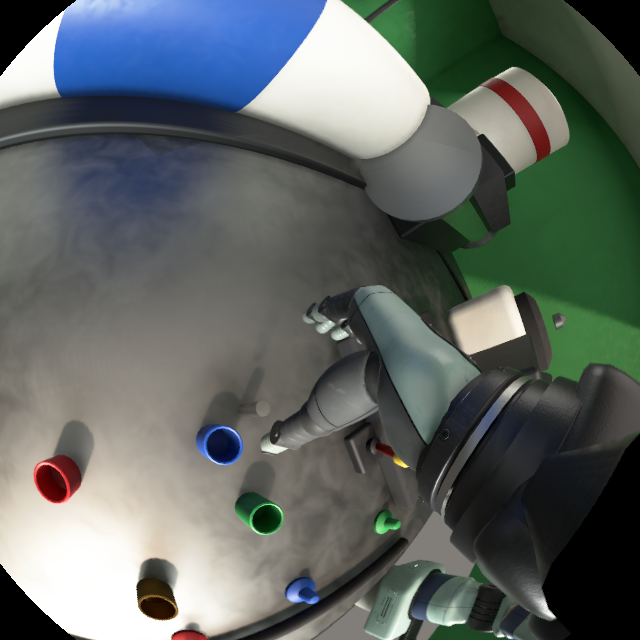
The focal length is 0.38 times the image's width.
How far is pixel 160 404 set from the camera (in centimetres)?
20.6

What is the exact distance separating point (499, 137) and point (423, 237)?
2.453 ft

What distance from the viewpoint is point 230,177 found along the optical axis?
1.258ft

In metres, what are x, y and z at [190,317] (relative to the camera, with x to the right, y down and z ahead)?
(-0.156, -0.003, 0.263)

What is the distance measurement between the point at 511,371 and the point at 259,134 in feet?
2.092

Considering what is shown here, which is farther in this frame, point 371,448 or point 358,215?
point 358,215

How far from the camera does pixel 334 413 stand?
4.08 inches

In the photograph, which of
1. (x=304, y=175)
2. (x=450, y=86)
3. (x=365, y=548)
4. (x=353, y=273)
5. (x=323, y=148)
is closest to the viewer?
(x=365, y=548)

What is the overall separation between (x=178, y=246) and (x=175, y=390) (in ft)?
0.617

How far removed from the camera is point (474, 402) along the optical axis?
0.056 m

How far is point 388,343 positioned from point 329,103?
0.603m

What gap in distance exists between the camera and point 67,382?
0.143 m

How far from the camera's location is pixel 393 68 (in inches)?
13.91

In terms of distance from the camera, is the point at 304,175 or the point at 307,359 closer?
the point at 307,359

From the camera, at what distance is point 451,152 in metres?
0.501

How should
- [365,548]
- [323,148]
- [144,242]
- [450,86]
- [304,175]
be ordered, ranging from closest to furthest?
[144,242], [365,548], [304,175], [323,148], [450,86]

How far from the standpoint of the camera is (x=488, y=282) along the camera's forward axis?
1.836 metres

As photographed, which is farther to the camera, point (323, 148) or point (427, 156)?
point (323, 148)

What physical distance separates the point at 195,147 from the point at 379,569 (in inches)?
33.11

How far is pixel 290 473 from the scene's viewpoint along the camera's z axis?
0.266 meters

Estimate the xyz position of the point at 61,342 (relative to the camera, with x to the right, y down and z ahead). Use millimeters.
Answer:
(-271, 24, 149)

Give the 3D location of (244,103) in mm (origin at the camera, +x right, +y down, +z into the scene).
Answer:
(-168, -483, 369)

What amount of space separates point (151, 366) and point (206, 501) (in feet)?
0.525
